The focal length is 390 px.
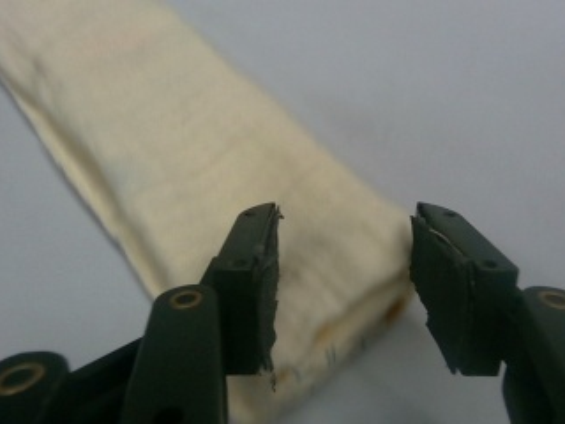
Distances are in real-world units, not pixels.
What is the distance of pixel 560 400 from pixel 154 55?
185mm

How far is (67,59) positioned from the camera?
182 millimetres

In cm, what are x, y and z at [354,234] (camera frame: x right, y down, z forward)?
(1.9, 0.6, 10.1)

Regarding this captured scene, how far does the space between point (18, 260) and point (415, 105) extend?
0.16m

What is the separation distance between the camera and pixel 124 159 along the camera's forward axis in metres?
0.14

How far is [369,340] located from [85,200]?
111 mm

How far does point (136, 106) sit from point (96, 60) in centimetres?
4.0

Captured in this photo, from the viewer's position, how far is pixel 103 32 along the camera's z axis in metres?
0.19

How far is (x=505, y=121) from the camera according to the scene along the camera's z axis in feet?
0.49

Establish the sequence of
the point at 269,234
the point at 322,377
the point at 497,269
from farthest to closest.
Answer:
the point at 322,377 → the point at 269,234 → the point at 497,269

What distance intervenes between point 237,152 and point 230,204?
0.02 meters

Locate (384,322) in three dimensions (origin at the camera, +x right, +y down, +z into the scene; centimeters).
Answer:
(3.1, 3.4, 11.5)

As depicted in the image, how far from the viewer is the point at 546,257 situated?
4.82 inches

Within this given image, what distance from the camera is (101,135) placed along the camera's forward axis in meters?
0.15

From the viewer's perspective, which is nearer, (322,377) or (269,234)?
(269,234)

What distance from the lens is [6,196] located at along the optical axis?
6.28 inches

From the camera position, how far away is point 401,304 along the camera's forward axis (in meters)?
0.11

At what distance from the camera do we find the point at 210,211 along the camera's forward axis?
0.12 m

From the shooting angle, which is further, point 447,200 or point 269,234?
point 447,200

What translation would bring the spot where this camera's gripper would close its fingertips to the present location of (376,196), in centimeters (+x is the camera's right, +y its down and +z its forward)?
(1.0, -1.1, 0.1)

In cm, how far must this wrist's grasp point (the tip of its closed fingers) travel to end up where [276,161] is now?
3.5

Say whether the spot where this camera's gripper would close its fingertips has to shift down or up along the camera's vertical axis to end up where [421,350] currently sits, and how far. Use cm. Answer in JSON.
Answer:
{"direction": "down", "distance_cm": 3.6}

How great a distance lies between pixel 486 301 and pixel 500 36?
0.518 feet

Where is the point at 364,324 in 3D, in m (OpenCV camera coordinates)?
(0.021, 0.029, 0.096)

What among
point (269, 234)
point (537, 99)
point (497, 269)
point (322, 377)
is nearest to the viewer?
point (497, 269)

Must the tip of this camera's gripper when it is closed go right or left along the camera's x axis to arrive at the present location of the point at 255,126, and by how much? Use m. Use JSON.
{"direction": "left", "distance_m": 0.028}

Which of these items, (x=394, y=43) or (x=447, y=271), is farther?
(x=394, y=43)
